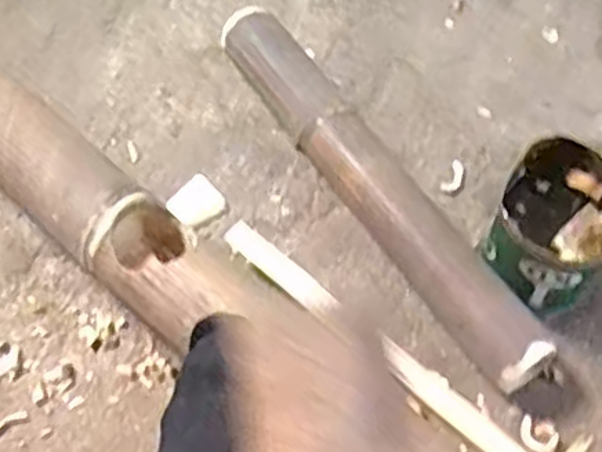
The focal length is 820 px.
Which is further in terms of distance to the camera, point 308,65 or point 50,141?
point 308,65

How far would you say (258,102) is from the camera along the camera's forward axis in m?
0.79

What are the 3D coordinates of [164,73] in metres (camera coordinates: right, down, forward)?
(-0.136, -0.152, 0.825)

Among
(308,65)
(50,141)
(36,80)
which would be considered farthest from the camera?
(36,80)

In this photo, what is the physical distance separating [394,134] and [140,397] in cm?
32.7

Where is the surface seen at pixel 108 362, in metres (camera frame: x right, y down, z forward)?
(-0.159, 0.113, 0.687)

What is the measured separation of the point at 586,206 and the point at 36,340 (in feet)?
1.52

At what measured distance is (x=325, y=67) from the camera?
2.642 ft

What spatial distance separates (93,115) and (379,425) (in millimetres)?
610

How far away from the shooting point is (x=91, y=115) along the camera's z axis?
81.0 cm

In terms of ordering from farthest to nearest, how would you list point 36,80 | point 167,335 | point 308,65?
point 36,80 → point 308,65 → point 167,335

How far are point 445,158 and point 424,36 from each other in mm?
139

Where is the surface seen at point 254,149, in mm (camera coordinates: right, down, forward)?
(-43, -71, 773)

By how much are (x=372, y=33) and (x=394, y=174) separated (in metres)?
0.22

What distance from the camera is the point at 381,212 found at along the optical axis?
67.6 cm

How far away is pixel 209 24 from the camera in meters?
0.85

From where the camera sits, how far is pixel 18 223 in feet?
2.46

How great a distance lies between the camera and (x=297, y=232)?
737 millimetres

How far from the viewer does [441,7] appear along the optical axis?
82.7cm

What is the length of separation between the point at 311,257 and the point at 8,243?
271mm

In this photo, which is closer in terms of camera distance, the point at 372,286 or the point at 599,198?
the point at 599,198

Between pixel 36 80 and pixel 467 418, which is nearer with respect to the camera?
pixel 467 418

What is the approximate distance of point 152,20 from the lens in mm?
858
